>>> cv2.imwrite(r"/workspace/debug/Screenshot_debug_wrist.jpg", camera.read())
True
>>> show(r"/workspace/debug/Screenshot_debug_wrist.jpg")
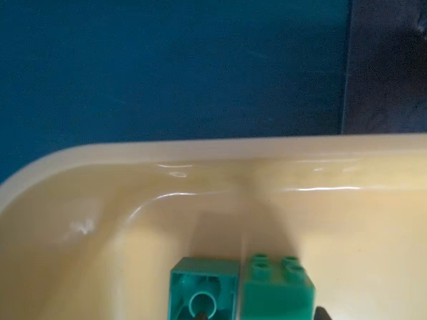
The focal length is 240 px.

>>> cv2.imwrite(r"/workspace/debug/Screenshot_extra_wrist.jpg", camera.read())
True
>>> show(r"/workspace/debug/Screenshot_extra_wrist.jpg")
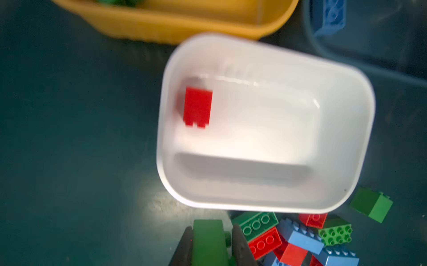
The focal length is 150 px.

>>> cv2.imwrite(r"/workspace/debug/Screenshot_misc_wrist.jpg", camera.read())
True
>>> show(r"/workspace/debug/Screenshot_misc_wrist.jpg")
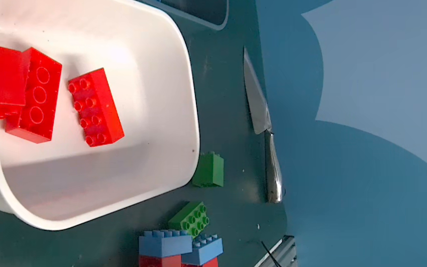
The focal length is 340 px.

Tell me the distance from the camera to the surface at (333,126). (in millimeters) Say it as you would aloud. Eight hundred thirteen millimetres
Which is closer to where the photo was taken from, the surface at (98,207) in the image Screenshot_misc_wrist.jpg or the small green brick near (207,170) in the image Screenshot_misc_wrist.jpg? The surface at (98,207) in the image Screenshot_misc_wrist.jpg
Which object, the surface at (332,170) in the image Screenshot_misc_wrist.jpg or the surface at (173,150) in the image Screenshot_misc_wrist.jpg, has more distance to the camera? The surface at (332,170) in the image Screenshot_misc_wrist.jpg
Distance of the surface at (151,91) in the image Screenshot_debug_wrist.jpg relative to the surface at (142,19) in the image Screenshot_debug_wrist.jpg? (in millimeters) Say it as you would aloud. Thirty-eight millimetres
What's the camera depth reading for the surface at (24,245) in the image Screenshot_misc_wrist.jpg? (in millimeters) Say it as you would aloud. Two hundred thirty-four millimetres
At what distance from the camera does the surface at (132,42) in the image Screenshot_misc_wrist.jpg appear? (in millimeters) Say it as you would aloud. Three hundred forty-nine millimetres
